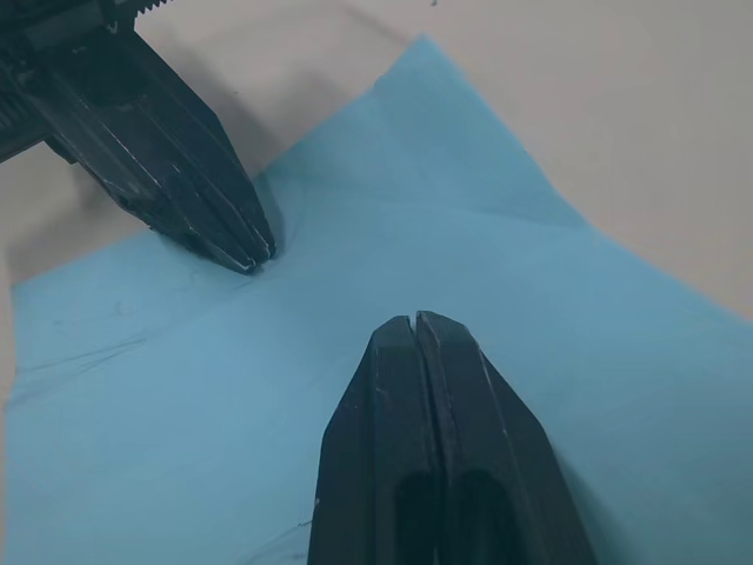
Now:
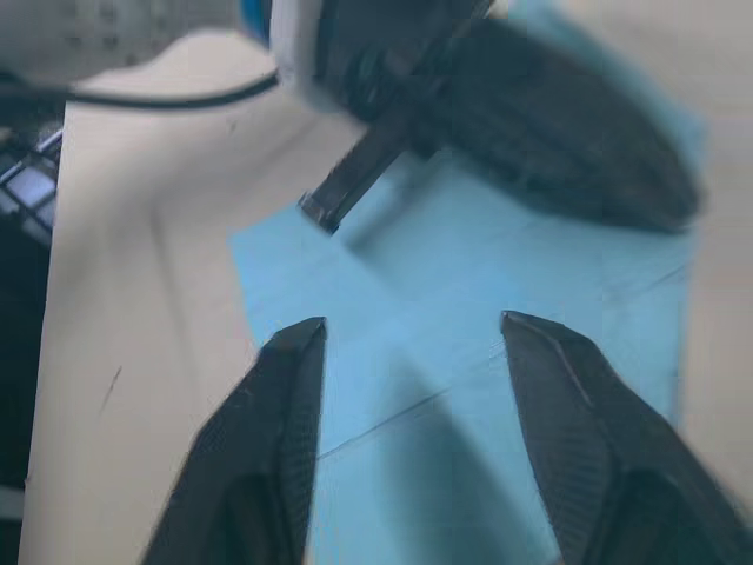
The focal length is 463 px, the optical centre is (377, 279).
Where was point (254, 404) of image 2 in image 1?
on the gripper
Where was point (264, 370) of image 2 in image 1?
on the gripper
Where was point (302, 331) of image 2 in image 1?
on the gripper
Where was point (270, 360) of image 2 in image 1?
on the gripper
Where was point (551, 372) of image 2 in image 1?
on the gripper
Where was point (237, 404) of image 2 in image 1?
on the gripper
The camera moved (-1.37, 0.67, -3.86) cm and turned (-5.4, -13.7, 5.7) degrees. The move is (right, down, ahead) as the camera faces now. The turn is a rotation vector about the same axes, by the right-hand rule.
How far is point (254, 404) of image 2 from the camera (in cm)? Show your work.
Match in image 1: it moves with the camera, so can't triangulate
Depth by eye ≈ 6.6 cm
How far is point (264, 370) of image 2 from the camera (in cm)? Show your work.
Match in image 1: it moves with the camera, so can't triangulate
Depth by eye ≈ 7.2 cm
